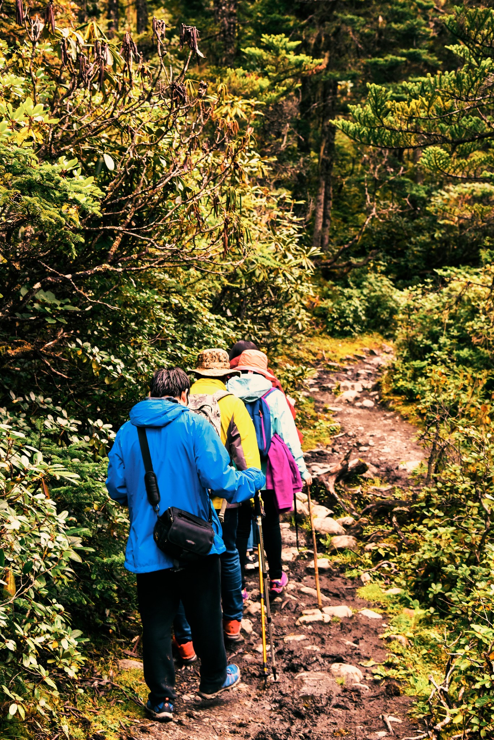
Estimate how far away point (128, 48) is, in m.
3.775
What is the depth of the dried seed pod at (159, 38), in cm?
378.1
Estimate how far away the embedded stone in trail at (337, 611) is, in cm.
533.2
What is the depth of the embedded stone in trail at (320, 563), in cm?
625.4
